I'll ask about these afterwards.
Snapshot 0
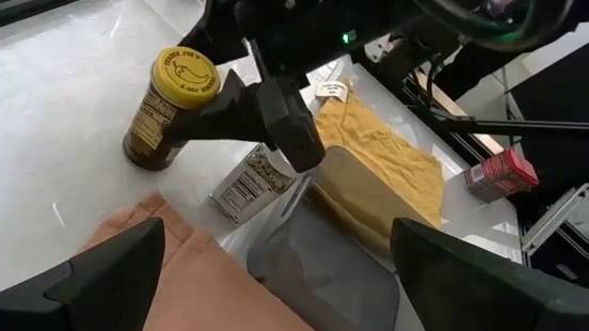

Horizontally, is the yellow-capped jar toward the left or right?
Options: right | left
left
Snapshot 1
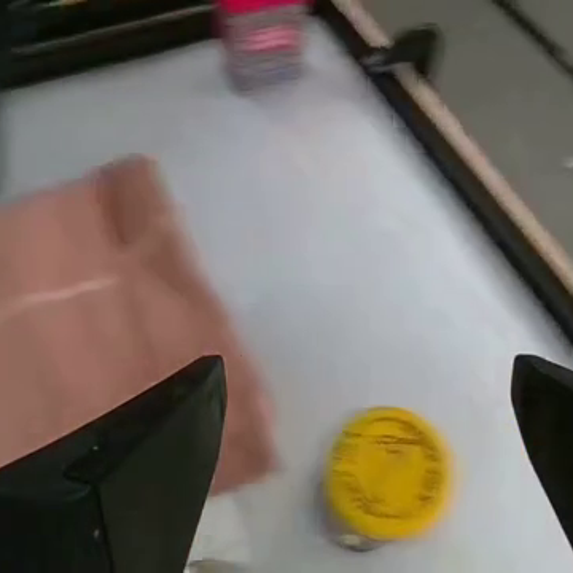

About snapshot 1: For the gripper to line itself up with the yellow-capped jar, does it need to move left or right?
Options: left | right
right
